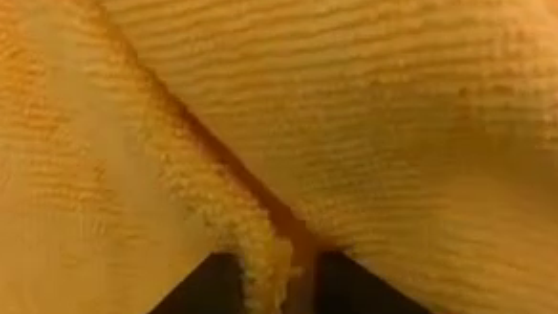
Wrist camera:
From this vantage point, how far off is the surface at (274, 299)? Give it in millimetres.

About 101 mm.

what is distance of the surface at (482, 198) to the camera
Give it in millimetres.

About 89 mm.

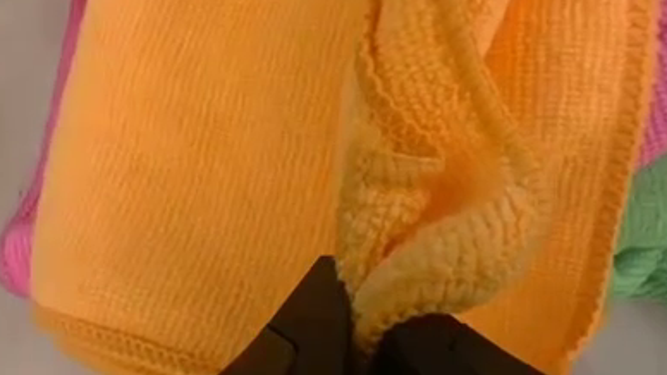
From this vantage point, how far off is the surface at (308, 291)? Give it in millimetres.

About 87 mm.

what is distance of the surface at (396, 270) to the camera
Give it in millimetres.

About 83 mm.

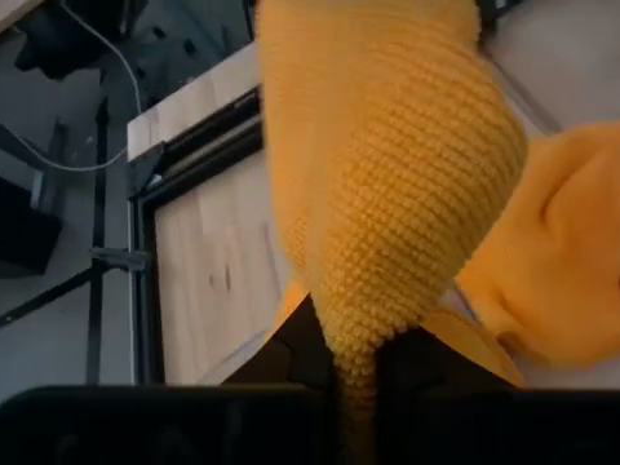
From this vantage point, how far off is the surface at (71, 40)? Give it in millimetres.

About 1777 mm.

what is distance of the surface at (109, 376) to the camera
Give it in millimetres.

About 1486 mm.

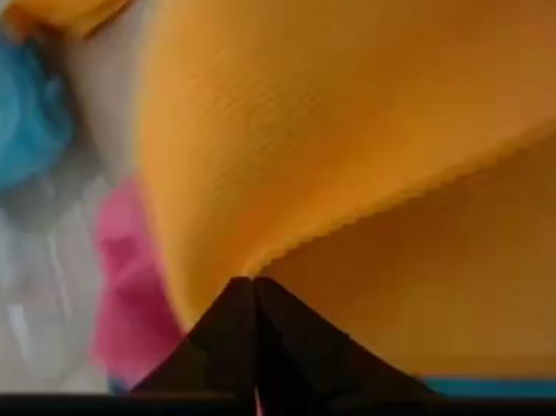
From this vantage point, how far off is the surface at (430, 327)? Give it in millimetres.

About 157 mm.

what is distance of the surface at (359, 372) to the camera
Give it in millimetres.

About 65 mm.

